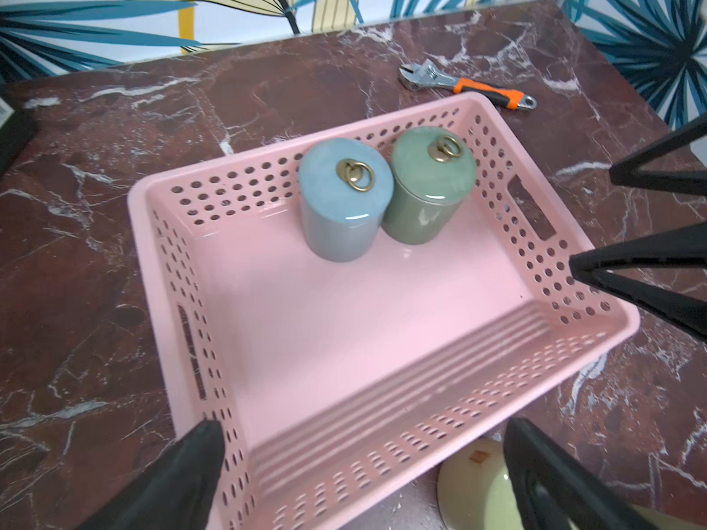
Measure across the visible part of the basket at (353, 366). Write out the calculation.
Actual size ~ 25.7 cm
Edge pixels: (341, 126), (431, 466)
Size in pixels = sqrt((431 - 341)**2 + (466 - 126)**2) = 352 px
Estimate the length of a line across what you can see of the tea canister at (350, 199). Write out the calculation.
Actual size ~ 7.3 cm
Edge pixels: (301, 202), (391, 197)
Size in pixels = sqrt((391 - 301)**2 + (202 - 197)**2) = 90 px
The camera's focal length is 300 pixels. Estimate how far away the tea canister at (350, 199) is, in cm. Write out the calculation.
Depth = focal length * actual size / size in pixels = 300 * 7.3 / 90 = 24.3 cm
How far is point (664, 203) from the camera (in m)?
0.410
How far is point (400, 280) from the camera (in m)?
0.313
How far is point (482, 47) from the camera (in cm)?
48.2
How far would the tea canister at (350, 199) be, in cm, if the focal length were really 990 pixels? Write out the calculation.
Depth = focal length * actual size / size in pixels = 990 * 7.3 / 90 = 80.3 cm
